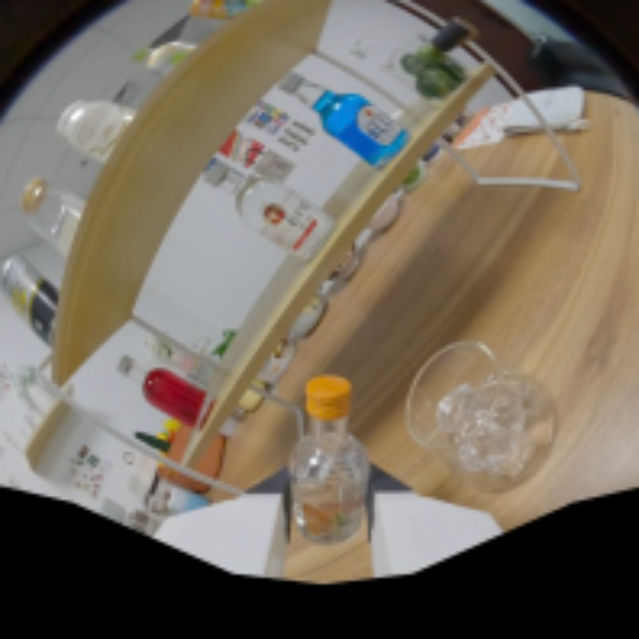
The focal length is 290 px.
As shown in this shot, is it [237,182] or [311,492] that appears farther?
[237,182]

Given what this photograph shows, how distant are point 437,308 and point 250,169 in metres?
1.864

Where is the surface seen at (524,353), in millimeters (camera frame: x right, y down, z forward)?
(159, 25, 175)

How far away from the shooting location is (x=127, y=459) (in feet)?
2.243

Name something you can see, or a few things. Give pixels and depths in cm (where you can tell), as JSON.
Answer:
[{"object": "small clear bottle", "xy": [330, 476]}, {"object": "clear glass", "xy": [479, 411]}, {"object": "red bottle", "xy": [175, 395], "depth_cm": 21.9}, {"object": "labelled clear bottle", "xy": [275, 214]}, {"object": "blue bottle", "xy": [356, 121], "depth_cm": 15.0}, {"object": "wooden two-tier shelf", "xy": [166, 137], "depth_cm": 16.6}]

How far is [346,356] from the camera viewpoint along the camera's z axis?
42.8 cm

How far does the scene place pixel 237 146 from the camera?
1647 mm

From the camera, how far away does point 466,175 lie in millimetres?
397

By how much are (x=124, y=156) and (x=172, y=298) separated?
82.78 inches

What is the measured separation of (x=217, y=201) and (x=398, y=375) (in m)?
1.909

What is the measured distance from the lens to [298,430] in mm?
426

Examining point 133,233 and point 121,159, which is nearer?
point 121,159

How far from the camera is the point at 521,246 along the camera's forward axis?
22.6 centimetres

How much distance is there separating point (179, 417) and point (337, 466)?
19.0 cm

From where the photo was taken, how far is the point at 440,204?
429mm

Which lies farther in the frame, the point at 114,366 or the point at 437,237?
the point at 114,366

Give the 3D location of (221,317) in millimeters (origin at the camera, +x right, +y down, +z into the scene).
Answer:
(-758, -17, 2087)

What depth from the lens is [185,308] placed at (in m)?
2.027
